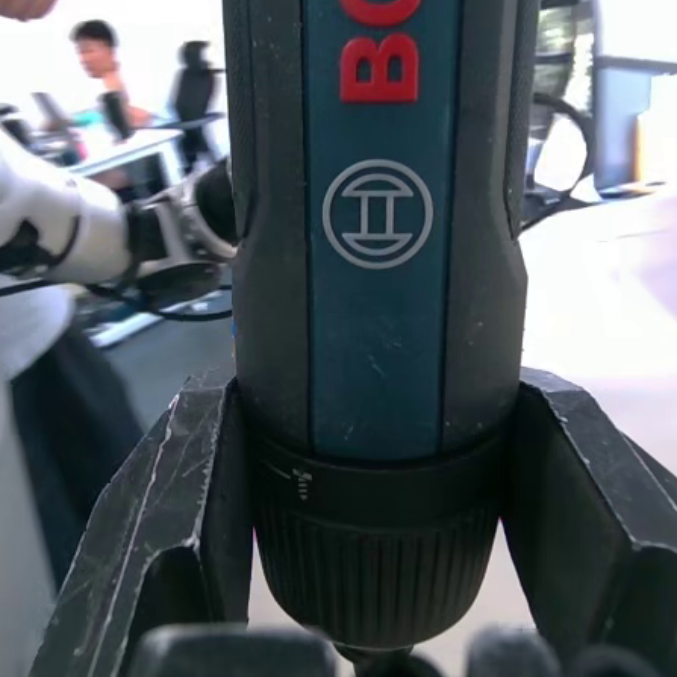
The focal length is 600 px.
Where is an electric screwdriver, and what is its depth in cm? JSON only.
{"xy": [380, 64], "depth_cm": 6.1}
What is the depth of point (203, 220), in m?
0.395
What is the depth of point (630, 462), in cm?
6.6
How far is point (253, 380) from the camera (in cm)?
7.6
